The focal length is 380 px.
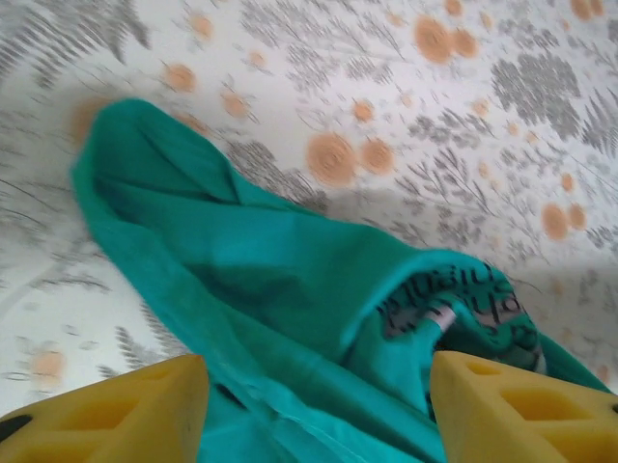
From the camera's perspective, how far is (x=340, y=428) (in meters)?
0.148

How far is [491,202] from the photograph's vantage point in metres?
0.348

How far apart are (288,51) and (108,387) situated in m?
0.263

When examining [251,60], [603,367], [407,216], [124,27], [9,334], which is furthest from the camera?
[603,367]

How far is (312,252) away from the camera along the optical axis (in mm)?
228

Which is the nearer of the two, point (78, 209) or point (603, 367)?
point (78, 209)

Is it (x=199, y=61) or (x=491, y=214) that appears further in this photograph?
(x=491, y=214)

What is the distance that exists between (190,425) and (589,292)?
1.451ft

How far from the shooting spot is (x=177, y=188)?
0.220 meters

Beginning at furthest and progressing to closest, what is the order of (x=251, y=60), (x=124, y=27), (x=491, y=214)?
(x=491, y=214), (x=251, y=60), (x=124, y=27)

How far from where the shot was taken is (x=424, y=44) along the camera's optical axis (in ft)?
1.120

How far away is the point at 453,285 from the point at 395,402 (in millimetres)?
81

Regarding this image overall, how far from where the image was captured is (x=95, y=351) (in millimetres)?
198

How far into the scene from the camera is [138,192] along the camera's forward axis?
0.677 ft

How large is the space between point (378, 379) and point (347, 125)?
194 mm

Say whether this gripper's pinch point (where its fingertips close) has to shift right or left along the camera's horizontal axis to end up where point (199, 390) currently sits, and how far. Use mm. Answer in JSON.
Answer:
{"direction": "left", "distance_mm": 29}

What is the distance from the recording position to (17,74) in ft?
0.664

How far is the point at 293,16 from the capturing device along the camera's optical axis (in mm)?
284

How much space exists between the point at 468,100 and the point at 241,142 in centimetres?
23.1

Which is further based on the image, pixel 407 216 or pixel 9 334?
pixel 407 216

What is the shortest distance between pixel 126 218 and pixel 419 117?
0.808 feet

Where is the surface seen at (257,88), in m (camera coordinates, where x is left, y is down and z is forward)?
(0.039, -0.101, 0.263)

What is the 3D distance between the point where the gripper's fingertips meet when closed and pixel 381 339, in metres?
0.086

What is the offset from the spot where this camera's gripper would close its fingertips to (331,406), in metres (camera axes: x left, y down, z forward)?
(-0.006, 0.038, 0.062)

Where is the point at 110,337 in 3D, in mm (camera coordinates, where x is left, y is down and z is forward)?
(109, 57, 202)

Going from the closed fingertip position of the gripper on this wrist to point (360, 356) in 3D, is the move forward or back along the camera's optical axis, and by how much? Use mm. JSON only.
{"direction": "forward", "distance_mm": 81}

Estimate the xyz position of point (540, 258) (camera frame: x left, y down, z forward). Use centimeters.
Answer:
(-22.3, 2.6, 36.5)
